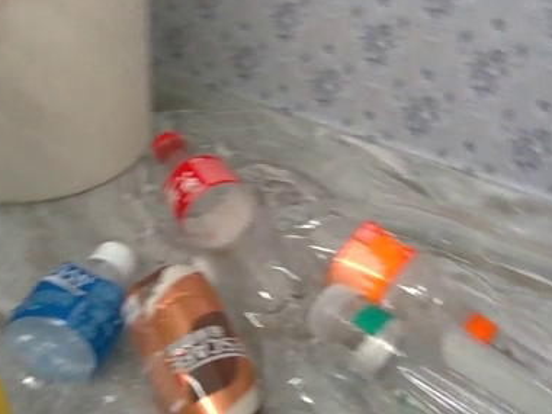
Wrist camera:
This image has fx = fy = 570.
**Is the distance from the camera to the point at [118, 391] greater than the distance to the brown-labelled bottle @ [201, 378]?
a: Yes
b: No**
a

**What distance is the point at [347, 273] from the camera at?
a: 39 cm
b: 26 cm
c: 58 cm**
a

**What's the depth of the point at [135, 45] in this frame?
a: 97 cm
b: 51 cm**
b

